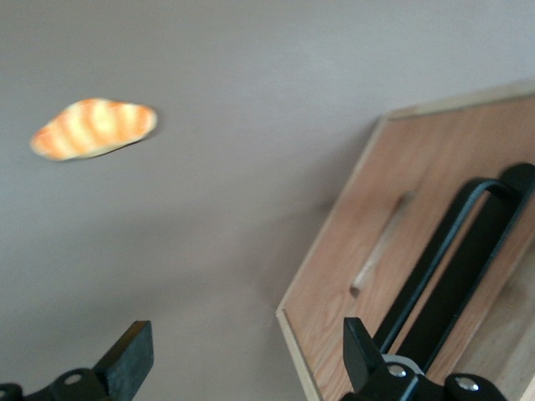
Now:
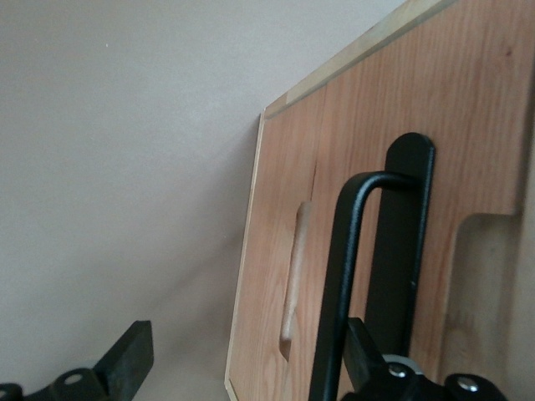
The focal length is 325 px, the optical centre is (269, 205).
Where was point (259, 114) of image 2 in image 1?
[381, 113]
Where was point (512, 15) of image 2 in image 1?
out of view
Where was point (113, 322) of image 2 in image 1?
[217, 232]
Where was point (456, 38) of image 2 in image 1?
out of view
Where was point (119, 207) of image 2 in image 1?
[252, 149]
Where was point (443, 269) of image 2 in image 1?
[516, 252]
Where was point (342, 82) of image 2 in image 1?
[478, 113]
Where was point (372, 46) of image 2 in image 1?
[516, 94]
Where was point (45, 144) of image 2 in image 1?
[220, 85]
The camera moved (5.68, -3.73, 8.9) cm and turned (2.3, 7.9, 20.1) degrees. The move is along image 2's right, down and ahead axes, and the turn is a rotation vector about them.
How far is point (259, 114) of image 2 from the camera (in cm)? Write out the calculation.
Same point in image 1: (381, 113)
Lens distortion: small
Corrected for the turn = (381, 113) rotated by (-2.3, -7.9, -20.1) degrees = (299, 105)
Shift in x = 299 - 259 = 40 px
Pixels from centre = 299 - 269 = 30 px
Depth = (focal length * move right - pixels from centre * move ahead) / shift = (325 * 5.68 - 30 * 8.9) / 40 = (1846 - 267) / 40 = 1579 / 40 = 39.5 cm
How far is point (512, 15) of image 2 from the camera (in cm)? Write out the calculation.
Same point in image 1: out of view, so can't triangulate
Estimated depth ~ 11.5 cm
